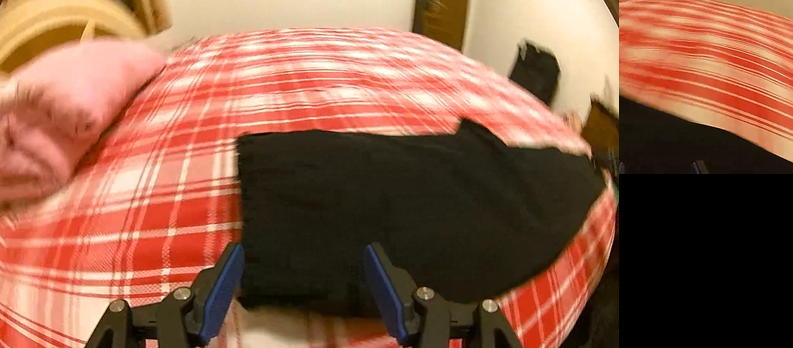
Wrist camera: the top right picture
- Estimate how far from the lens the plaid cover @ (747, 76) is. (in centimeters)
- 42.2 cm
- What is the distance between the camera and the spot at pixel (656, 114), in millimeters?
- 261 mm
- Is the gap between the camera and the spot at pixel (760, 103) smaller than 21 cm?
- no
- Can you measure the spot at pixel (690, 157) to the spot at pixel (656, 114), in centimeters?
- 8.4 cm
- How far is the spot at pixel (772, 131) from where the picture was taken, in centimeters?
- 29.0 cm
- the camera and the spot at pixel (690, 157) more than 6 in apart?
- yes
